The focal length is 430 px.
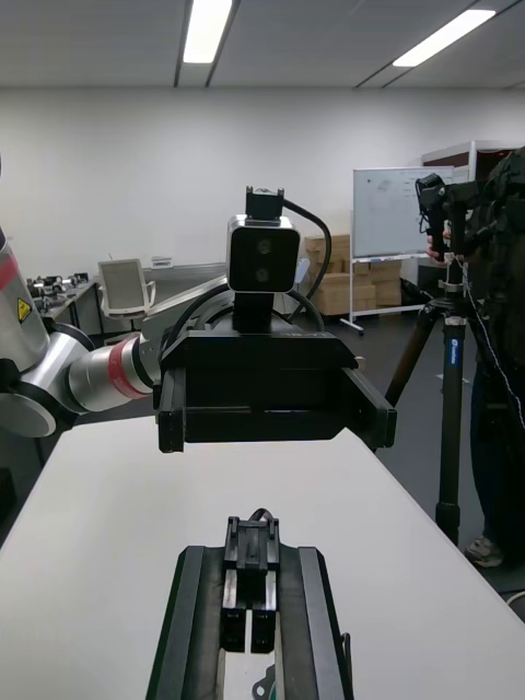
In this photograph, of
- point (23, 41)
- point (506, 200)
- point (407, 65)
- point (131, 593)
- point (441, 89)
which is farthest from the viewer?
point (441, 89)

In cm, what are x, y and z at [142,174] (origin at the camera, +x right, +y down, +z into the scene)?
(-130.4, -202.9, 491.1)

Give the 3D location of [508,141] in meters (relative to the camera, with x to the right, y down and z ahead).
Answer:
(3.109, -2.592, 5.255)

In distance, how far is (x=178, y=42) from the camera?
384.7 centimetres

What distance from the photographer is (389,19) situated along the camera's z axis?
3705 millimetres

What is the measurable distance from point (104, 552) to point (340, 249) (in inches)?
193.49

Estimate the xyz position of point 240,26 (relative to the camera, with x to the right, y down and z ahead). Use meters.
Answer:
(-0.141, -2.807, 3.675)

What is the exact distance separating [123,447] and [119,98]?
4.915m

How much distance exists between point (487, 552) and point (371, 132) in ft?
16.985

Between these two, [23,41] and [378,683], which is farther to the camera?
[23,41]

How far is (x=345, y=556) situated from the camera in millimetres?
662

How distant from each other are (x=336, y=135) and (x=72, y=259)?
11.506 ft

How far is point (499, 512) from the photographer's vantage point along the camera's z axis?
4.820 feet

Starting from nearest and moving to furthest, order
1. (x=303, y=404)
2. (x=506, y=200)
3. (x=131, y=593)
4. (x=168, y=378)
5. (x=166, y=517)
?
(x=168, y=378)
(x=303, y=404)
(x=131, y=593)
(x=166, y=517)
(x=506, y=200)

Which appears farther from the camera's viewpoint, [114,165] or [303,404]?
[114,165]

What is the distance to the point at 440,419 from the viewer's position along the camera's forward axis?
2.725 m

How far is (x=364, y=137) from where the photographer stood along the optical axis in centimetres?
533.8

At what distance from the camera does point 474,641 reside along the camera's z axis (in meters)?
0.519

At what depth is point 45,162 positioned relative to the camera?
467.9 centimetres

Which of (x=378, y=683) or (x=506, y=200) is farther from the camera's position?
(x=506, y=200)

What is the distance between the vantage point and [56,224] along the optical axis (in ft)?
15.776

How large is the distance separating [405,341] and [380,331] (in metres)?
0.488

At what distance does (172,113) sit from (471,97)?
151.56 inches
